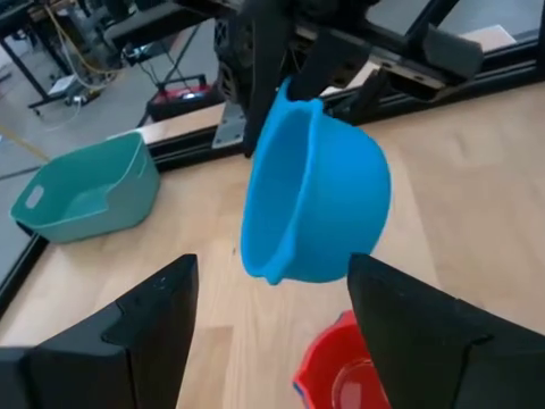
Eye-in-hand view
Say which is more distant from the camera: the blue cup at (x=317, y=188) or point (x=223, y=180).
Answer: point (x=223, y=180)
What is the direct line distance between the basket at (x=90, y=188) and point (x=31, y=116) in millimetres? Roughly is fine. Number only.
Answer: 4067
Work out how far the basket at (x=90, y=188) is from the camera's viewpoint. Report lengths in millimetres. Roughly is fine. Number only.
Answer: 614
